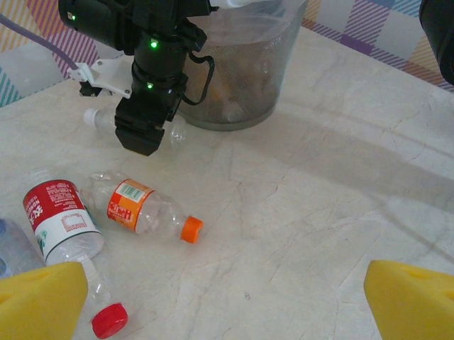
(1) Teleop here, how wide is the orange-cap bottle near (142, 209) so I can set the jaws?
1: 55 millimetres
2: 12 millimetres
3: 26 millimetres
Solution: 1
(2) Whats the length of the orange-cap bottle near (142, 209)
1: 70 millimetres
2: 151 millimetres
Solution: 2
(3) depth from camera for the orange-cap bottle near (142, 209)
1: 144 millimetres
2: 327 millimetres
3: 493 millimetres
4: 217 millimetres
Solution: 2
